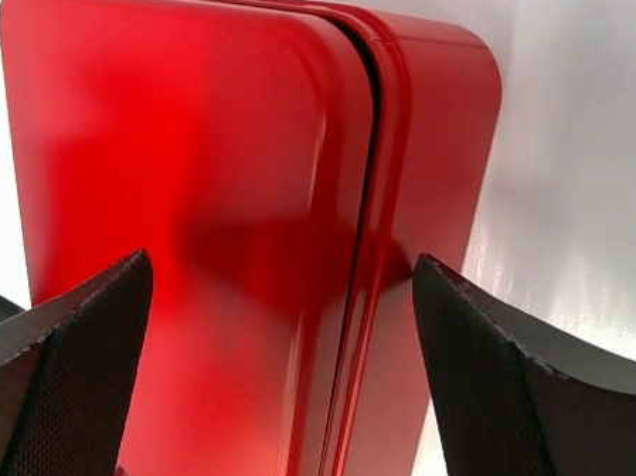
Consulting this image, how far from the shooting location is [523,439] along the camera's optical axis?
0.084m

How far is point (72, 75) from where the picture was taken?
0.558 ft

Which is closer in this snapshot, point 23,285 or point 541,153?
point 541,153

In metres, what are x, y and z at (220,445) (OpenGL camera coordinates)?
(-0.028, -0.060, -0.163)

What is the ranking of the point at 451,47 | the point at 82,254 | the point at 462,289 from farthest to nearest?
the point at 82,254, the point at 451,47, the point at 462,289

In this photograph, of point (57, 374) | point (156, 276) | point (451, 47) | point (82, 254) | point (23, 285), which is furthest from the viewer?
point (23, 285)

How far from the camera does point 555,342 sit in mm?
92

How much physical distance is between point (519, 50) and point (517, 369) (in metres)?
0.106

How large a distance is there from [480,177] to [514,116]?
0.020 m

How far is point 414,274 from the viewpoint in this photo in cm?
15.4

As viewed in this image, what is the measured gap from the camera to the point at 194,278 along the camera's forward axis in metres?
0.150

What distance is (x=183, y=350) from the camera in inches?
6.43

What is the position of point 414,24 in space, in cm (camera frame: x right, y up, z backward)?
(2.5, 5.4, -13.9)

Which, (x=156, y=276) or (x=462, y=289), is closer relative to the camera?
(x=462, y=289)

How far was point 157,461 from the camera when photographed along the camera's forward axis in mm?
193

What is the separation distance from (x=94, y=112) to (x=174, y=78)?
0.153 ft

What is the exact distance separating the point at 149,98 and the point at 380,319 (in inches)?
3.32

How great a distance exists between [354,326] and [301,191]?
0.132 ft

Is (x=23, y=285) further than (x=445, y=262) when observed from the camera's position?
Yes

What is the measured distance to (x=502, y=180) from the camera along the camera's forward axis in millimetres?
169

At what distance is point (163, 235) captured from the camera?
0.156 metres

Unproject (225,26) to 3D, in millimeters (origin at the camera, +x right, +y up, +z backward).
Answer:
(-20, 47, -119)

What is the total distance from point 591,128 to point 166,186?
0.116m
